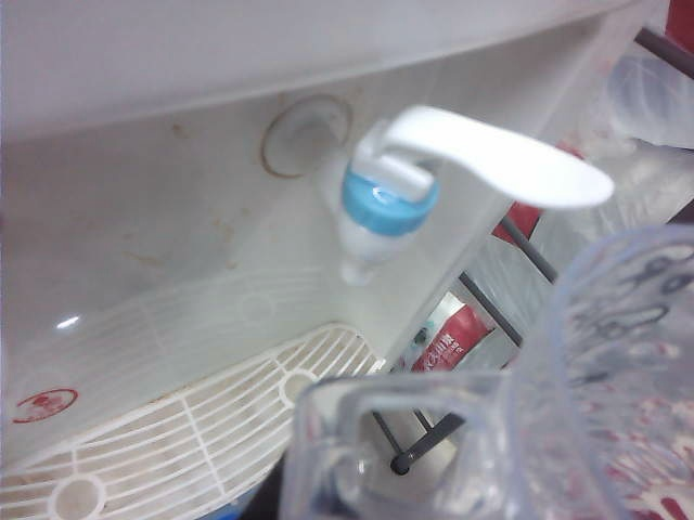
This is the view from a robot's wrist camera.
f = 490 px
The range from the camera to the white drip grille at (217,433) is 269 mm.
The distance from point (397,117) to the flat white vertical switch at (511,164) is 26 mm.
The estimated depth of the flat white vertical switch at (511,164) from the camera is 104 mm.
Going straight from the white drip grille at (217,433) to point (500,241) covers 345 mm.
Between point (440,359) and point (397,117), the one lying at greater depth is point (440,359).
